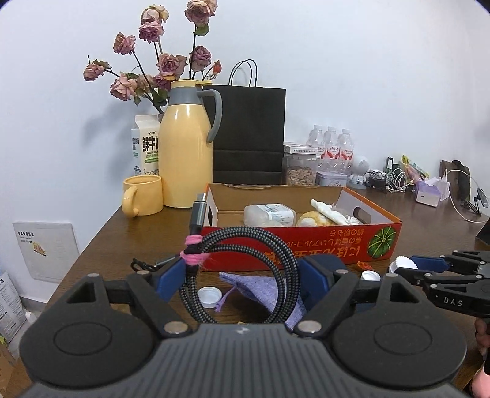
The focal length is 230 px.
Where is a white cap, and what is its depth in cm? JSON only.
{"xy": [210, 296], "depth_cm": 25.4}
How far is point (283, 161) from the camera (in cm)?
73.1
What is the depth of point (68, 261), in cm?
79.3
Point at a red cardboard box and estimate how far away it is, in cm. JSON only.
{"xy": [306, 242], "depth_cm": 30.4}
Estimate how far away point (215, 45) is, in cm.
65.5
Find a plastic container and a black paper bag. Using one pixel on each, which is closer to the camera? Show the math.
Plastic container: at (269, 214), depth ~ 41.4 cm
Black paper bag: at (248, 134), depth ~ 66.8 cm
Comparison: 41.4 < 66.8
Closer: plastic container
